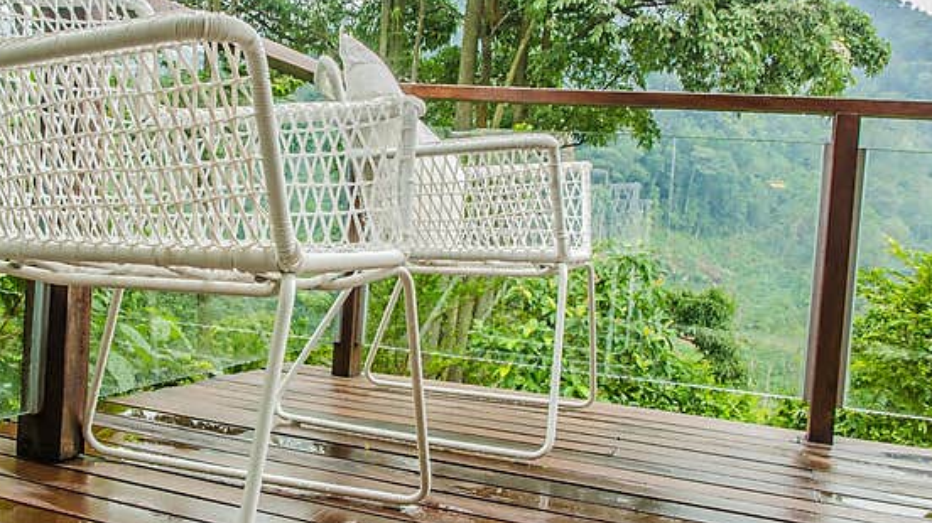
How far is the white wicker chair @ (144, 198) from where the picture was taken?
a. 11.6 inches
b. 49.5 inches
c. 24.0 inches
b. 49.5 inches
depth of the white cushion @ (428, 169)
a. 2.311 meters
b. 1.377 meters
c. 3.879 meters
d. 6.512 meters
a. 2.311 meters
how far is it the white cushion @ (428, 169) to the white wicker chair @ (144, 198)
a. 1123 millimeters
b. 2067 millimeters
a. 1123 millimeters
